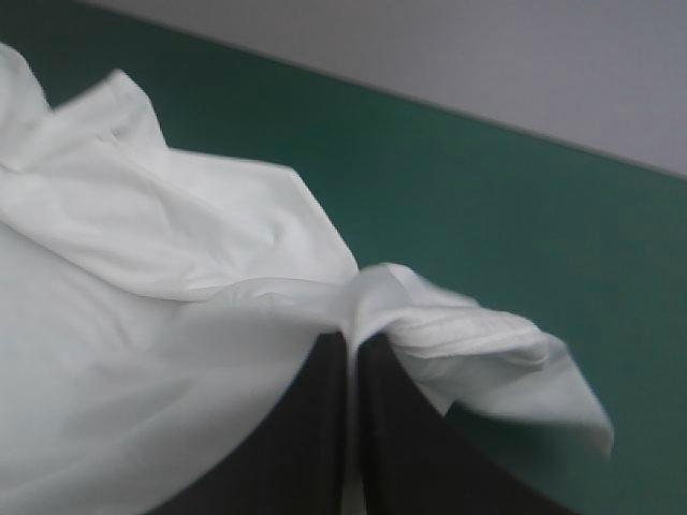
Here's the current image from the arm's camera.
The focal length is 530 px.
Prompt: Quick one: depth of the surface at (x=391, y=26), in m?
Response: 0.543 m from the camera.

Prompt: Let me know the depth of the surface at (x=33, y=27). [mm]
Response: It's 555 mm away.

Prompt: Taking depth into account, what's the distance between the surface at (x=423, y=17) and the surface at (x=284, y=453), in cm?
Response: Approximately 54.4 cm.

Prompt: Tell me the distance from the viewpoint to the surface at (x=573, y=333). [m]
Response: Estimated at 0.396 m.

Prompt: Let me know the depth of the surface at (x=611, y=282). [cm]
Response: The surface at (x=611, y=282) sits about 41.3 cm away.

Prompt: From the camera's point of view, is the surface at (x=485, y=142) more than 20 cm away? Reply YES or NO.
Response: YES.

